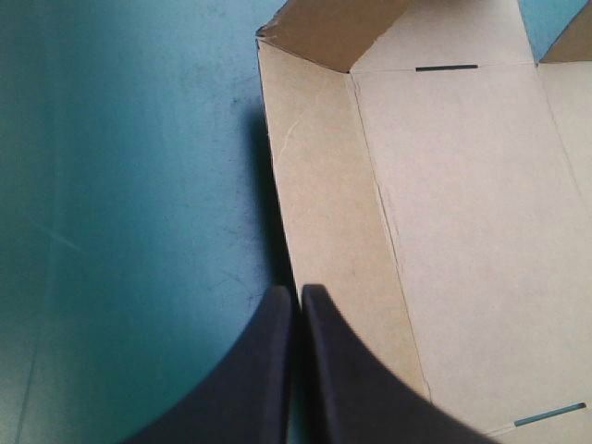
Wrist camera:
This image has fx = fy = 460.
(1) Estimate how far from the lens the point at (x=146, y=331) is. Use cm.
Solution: 29.4 cm
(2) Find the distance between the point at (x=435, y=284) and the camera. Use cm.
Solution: 34.1 cm
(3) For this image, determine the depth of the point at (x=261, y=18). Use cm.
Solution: 38.3 cm
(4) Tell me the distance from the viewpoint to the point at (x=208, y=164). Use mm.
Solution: 335 mm
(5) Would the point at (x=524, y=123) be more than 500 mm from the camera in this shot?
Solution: no
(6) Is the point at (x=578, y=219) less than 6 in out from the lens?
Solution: no
